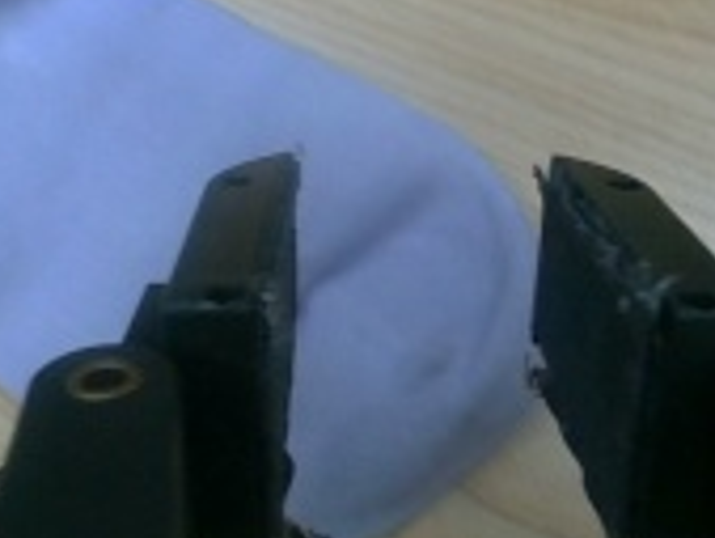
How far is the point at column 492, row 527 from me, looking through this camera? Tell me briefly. It's roughly 15.9 centimetres from the lens.
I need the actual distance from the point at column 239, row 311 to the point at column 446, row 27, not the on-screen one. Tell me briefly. Looks like 12.6 centimetres.
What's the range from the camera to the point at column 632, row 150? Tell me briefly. It's 17.9 centimetres away.
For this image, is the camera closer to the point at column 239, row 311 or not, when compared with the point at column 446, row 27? Yes.
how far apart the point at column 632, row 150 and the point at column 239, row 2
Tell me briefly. Just about 8.4 centimetres.
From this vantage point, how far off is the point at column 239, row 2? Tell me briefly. Around 18.5 centimetres.
